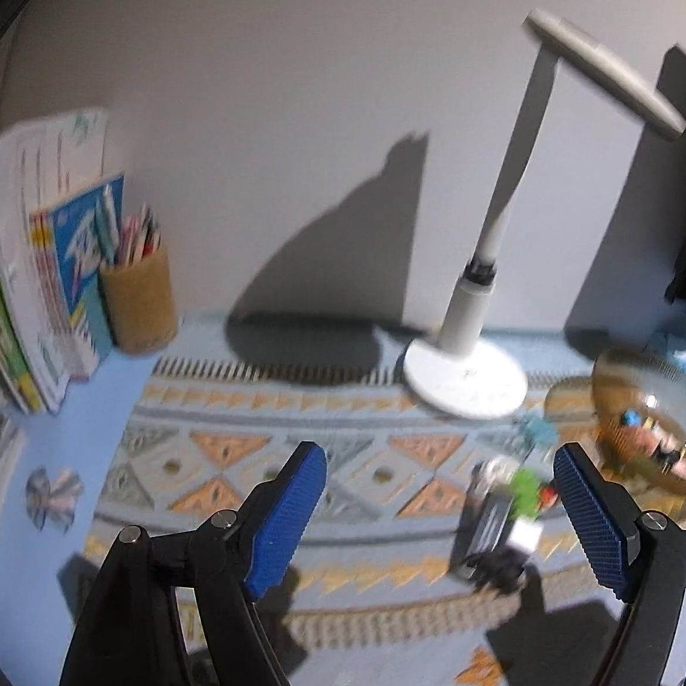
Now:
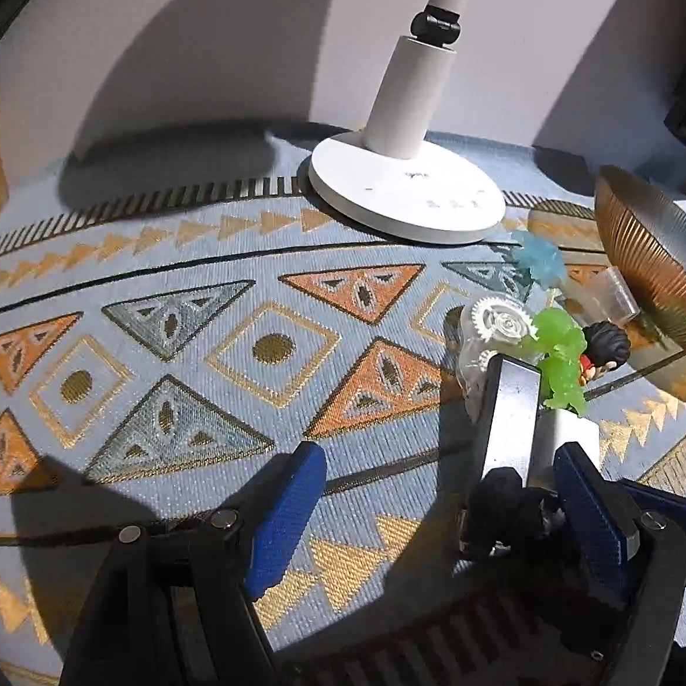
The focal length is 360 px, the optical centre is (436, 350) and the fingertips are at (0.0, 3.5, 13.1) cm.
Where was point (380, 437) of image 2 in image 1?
[431, 521]
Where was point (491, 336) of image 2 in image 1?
[493, 481]
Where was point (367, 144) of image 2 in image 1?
[439, 345]
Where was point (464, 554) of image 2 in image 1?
[462, 576]
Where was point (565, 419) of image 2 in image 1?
[519, 525]
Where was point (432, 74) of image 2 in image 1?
[479, 307]
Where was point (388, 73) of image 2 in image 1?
[452, 301]
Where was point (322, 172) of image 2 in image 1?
[410, 371]
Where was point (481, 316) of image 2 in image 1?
[490, 470]
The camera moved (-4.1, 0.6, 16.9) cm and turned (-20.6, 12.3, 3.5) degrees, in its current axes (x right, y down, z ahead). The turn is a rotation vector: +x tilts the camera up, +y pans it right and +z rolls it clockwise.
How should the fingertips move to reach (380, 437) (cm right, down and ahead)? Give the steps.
In image 1: (431, 521)
Lens distortion: too large to triangulate
Depth ≈ 13.9 cm
Right of the camera = (x - centre x) · depth / focal length = (380 - 436) · 13.9 / 360 = -2.2 cm
Down from the camera = (y - centre y) · depth / focal length = (437 - 350) · 13.9 / 360 = 3.4 cm
From the fingertips = (right, down, depth) - fingertips = (-2.2, 3.4, 13.9) - (0.0, 3.5, 13.1) = (-2.2, -0.1, 0.8) cm
Is that point where the fingertips would close? maybe
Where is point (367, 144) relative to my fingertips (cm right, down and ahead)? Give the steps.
In image 1: (439, 345)
Lens distortion: too large to triangulate
Depth ≈ 25.1 cm
Right of the camera ≈ -5.6 cm
Down from the camera ≈ -16.6 cm
From the fingertips = (right, down, depth) - fingertips = (-5.6, -16.6, 25.1) - (0.0, 3.5, 13.1) = (-5.6, -20.1, 12.0) cm
Is that point where the fingertips would close? no
